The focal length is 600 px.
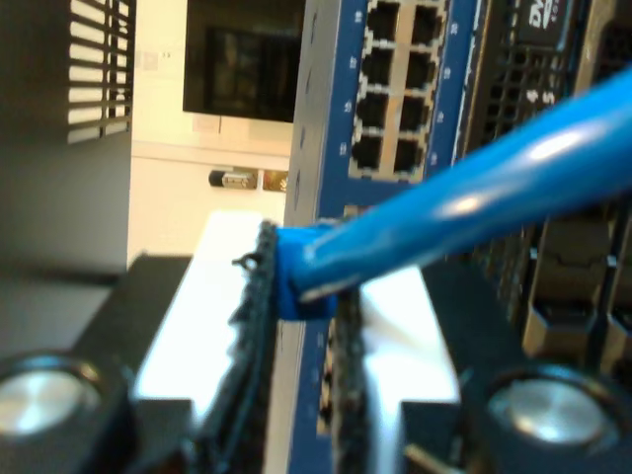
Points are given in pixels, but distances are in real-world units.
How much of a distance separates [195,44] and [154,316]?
250.6cm

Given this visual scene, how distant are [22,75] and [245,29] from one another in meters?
2.23

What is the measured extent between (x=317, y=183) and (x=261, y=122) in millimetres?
2461

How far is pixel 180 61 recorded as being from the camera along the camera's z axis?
2488mm

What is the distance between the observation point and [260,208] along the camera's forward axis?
2.75 m

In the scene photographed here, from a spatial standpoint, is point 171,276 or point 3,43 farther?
point 3,43

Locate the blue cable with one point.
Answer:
[465,203]

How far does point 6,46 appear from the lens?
29.2cm

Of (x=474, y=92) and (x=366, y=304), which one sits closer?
(x=366, y=304)

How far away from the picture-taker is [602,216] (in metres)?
0.20

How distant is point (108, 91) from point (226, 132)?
217.4 cm

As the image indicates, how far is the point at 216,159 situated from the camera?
262.6cm

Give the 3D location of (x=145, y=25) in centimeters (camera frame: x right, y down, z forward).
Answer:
(-71.5, -84.5, 244.0)

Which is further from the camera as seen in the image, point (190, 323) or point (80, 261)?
point (80, 261)

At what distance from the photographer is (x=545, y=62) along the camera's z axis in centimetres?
18.9

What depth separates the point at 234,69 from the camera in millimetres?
2453

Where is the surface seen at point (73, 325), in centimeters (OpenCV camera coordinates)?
(-17.9, 6.5, 43.5)

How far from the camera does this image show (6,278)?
315 millimetres
